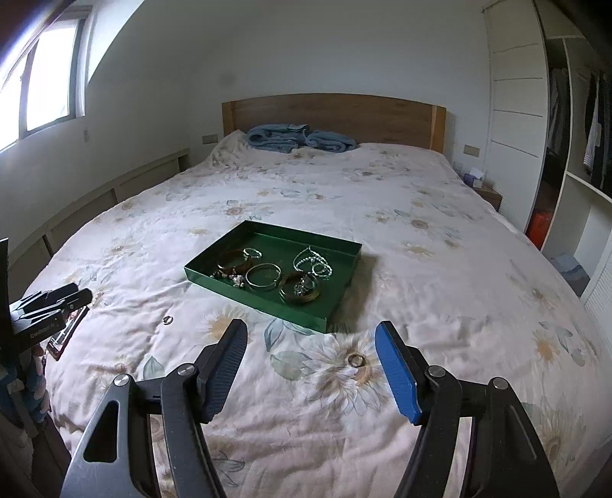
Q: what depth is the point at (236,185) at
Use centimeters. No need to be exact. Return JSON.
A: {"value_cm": 96}
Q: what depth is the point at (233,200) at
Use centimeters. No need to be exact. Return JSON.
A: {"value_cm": 78}
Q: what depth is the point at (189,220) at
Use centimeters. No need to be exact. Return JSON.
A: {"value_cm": 67}
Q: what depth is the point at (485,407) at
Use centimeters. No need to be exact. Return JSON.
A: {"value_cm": 5}
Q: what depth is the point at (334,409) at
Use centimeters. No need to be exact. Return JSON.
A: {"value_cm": 24}
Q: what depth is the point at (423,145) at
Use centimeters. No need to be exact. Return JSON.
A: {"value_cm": 156}
